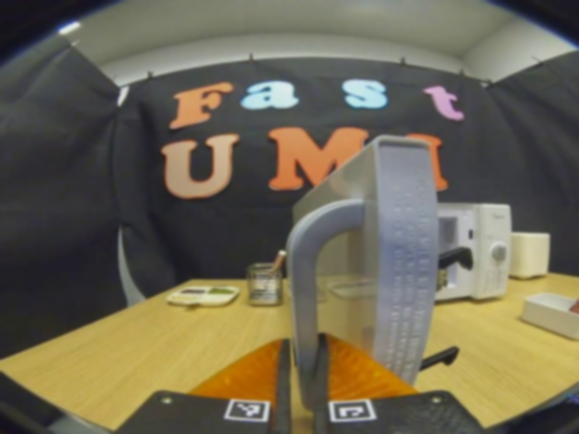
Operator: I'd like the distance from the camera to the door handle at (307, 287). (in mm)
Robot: 116 millimetres
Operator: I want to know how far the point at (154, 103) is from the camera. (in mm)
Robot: 1025 millimetres
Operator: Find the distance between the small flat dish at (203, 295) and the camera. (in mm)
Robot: 607 millimetres
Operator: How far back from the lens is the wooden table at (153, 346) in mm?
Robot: 320 millimetres
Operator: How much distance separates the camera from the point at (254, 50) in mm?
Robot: 1121 millimetres
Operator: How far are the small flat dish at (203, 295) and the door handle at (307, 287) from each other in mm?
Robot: 569 millimetres
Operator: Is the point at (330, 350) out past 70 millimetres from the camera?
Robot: yes
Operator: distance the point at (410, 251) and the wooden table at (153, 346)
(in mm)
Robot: 395 millimetres
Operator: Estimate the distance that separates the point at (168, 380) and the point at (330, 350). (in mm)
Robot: 245 millimetres
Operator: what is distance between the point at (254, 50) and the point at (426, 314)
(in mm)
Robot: 1480 millimetres
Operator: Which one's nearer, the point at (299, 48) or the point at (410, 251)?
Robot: the point at (410, 251)
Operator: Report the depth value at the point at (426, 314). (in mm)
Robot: 106 millimetres
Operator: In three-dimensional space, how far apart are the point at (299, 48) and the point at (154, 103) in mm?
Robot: 771 millimetres
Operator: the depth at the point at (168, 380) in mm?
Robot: 231 millimetres
